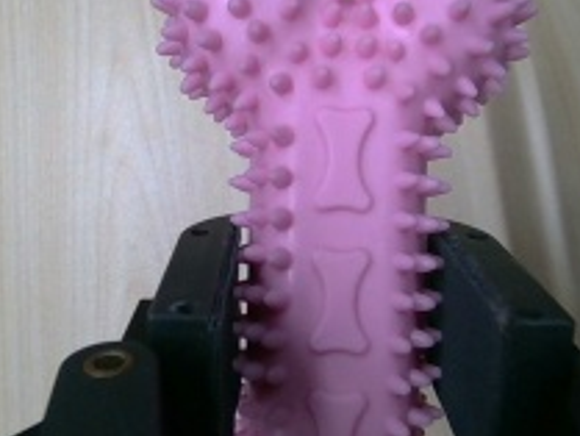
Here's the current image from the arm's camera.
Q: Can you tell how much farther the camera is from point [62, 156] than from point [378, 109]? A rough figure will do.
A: approximately 140 millimetres
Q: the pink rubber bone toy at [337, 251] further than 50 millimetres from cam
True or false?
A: true
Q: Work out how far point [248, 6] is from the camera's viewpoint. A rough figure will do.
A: approximately 78 millimetres
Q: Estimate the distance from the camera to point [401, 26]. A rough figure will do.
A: approximately 78 millimetres
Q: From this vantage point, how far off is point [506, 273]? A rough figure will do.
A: approximately 77 millimetres
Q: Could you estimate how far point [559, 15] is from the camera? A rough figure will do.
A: approximately 204 millimetres
